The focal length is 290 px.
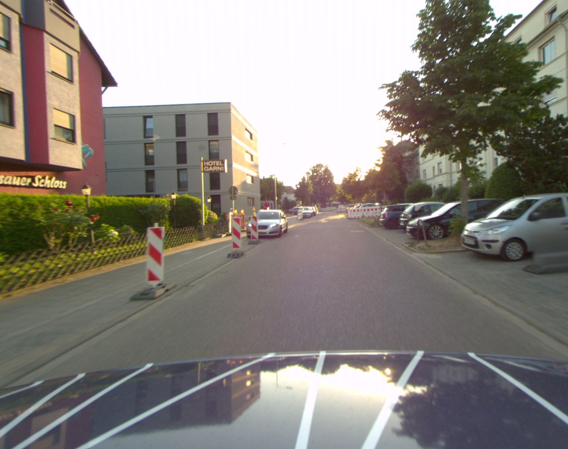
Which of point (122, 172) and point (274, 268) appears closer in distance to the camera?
point (274, 268)

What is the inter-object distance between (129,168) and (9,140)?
21942mm

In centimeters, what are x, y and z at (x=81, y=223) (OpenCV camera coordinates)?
(-612, -8, 996)

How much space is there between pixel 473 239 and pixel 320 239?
757 cm

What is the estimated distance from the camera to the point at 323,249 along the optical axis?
35.4 ft

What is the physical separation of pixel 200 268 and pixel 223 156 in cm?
2438

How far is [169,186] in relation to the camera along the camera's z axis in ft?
106

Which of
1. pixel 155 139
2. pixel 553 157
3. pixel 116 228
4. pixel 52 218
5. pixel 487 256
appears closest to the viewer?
pixel 487 256

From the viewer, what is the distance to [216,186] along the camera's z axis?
31696mm

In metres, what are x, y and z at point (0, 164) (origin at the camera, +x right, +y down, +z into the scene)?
(-10.47, -2.33, 12.38)

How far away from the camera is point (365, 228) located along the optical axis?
63.8 feet

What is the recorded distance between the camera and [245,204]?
1386 inches

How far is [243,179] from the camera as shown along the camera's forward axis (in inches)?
1359

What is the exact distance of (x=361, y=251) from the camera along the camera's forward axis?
10.0 metres

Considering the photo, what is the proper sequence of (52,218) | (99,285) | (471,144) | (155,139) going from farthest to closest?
(155,139), (52,218), (471,144), (99,285)

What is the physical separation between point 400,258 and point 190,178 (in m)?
27.6

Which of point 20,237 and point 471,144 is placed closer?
point 471,144

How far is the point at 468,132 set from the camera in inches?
336

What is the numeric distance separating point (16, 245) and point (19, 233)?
0.35 meters

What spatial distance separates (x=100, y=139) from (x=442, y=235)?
19.0m

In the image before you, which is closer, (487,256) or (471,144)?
(487,256)

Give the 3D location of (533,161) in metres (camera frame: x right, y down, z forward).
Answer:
(14.40, -3.56, 14.52)

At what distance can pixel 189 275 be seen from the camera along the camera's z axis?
807 centimetres
